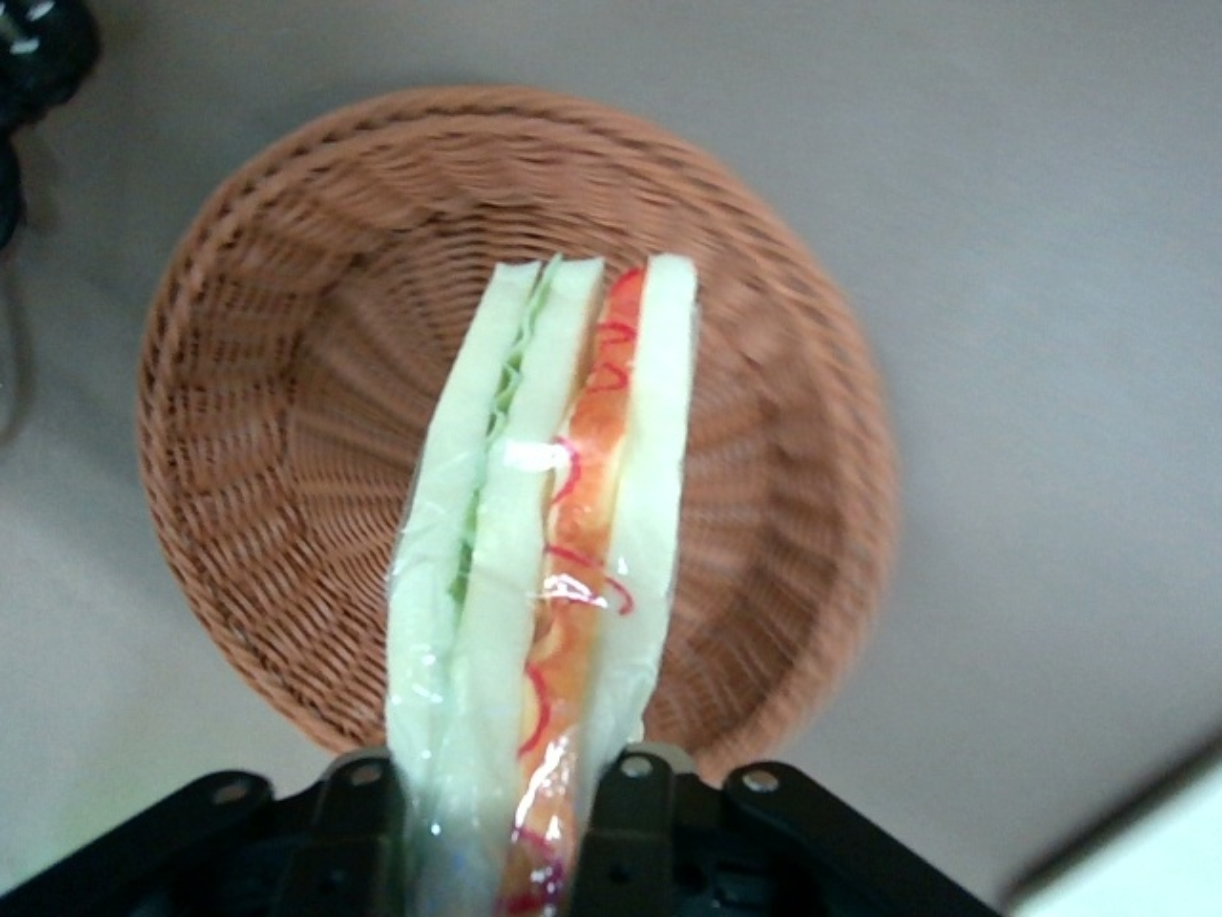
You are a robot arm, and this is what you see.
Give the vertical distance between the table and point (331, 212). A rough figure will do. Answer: 0.04m.
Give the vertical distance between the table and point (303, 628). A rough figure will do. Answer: 0.04m.
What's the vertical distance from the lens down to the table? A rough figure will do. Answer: 0.30m.
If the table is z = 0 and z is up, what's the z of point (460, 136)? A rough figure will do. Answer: 0.05m.
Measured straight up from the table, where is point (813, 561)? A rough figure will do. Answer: 0.04m.
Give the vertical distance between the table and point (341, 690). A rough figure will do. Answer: 0.04m.
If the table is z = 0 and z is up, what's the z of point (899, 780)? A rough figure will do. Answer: 0.00m.
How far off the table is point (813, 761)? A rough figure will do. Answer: 0.00m.
